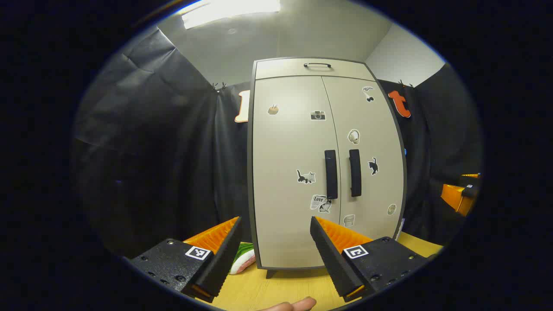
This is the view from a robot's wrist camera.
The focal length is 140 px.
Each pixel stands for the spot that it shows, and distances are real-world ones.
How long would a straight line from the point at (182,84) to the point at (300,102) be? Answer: My estimate is 24.0 inches.
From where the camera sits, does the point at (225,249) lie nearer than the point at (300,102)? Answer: Yes.
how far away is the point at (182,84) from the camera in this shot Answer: Roughly 19.1 inches.
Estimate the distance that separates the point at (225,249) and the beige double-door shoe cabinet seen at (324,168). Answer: 12.6 inches or so.
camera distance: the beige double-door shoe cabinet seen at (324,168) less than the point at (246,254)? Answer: Yes.
